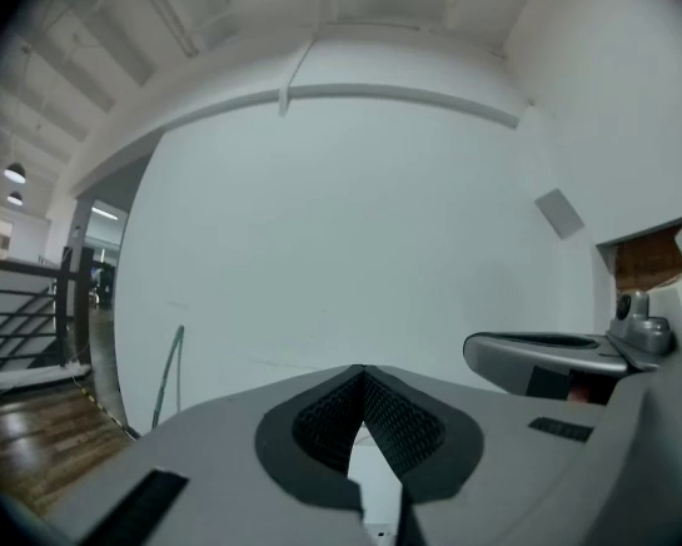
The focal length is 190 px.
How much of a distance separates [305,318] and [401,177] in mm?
602

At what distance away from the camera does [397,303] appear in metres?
0.574

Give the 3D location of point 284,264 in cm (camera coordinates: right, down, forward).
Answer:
(-19.3, -2.8, 63.6)

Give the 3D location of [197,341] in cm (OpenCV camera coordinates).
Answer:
(-58.3, 27.1, 64.7)

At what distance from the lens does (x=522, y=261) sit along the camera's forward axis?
53.1cm

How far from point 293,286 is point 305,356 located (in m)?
0.235

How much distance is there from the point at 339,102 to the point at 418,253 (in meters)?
0.791

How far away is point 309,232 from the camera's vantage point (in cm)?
63.9

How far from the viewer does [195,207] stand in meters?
0.723

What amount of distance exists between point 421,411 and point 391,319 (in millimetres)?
536

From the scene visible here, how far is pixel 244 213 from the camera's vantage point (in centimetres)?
68.2

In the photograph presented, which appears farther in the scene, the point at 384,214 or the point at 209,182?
the point at 209,182

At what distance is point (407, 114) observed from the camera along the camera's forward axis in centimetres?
65.9

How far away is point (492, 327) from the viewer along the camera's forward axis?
0.519m

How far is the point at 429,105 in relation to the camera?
25.73 inches

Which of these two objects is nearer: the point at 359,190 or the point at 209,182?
the point at 359,190

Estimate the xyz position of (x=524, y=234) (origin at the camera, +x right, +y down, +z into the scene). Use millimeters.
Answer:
(720, -154, 540)

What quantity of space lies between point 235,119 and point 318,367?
1.222m

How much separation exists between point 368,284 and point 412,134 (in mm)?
647

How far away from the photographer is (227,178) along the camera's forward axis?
0.718 m
